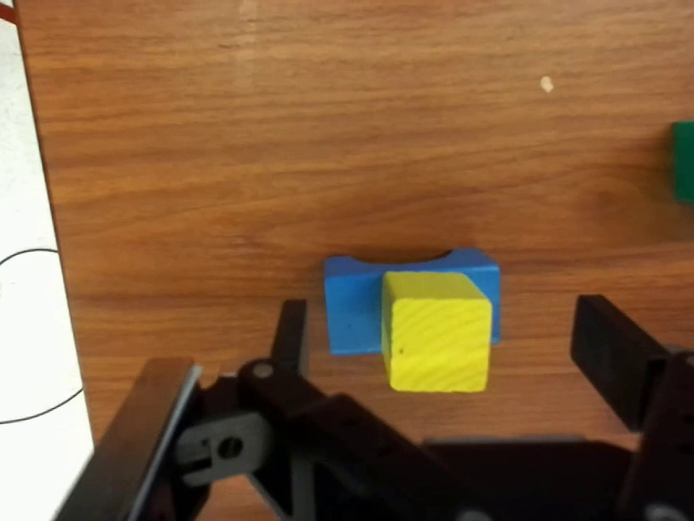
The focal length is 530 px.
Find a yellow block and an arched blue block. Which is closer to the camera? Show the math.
Yellow block: pixel (437, 313), depth ≈ 15.5 cm
Arched blue block: pixel (353, 277), depth ≈ 18.5 cm
Comparison: 15.5 < 18.5
Closer: yellow block
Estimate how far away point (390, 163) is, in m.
0.20
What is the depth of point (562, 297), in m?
0.21
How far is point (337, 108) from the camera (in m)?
0.20
